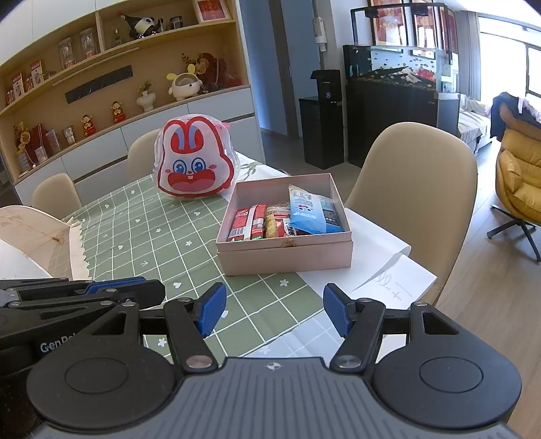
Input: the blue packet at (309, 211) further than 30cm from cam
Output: Yes.
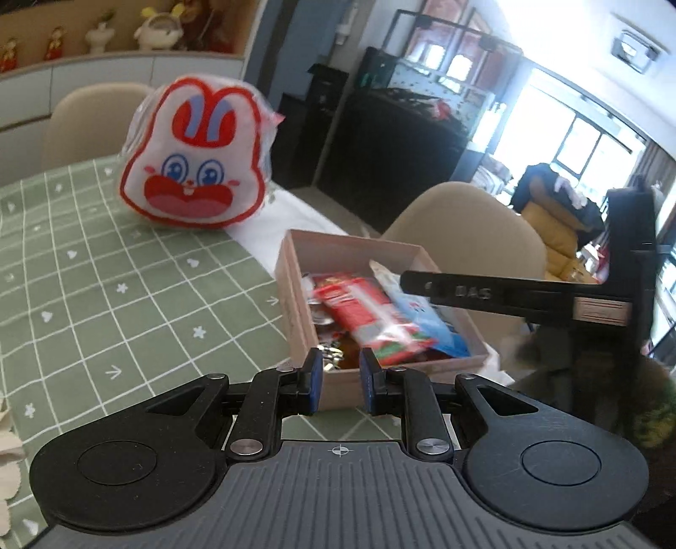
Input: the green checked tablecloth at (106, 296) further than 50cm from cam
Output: No.
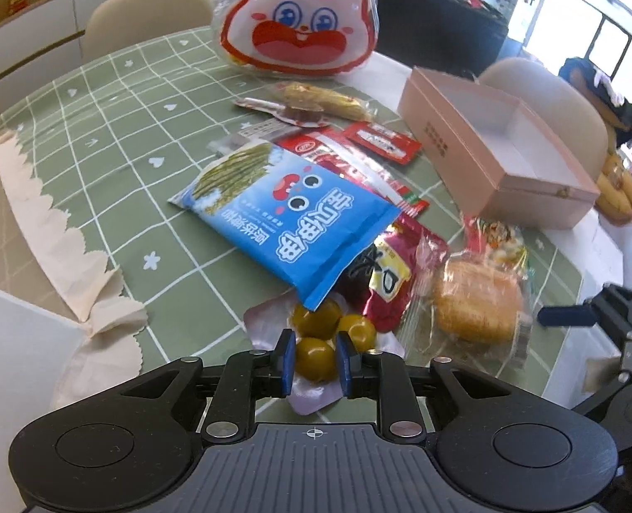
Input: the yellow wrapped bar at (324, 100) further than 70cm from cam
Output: No.
